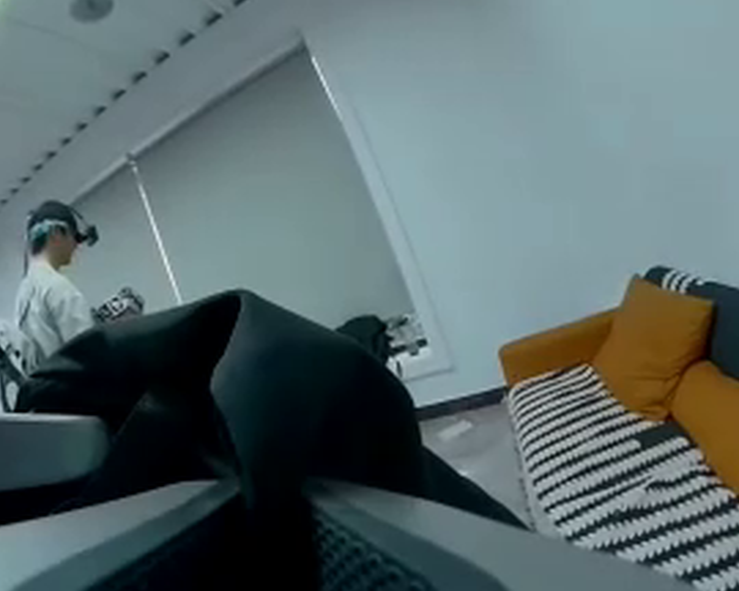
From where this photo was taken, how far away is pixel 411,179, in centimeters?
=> 224.9cm
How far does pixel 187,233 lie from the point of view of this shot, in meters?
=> 2.826m
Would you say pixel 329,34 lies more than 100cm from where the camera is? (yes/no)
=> Yes
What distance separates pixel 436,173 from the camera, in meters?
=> 2.211m
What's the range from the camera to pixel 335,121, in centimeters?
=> 242.3cm
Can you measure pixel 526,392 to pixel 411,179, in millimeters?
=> 1265mm
